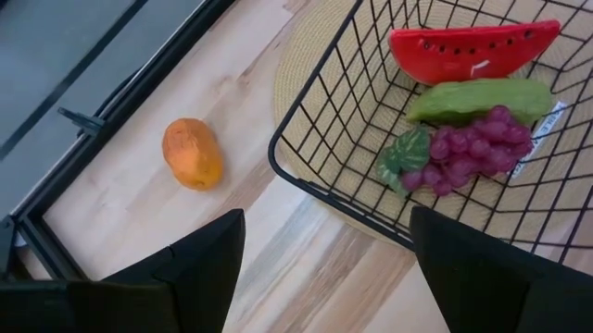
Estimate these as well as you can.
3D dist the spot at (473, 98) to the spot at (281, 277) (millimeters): 267
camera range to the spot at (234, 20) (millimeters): 428
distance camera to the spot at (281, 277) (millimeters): 325
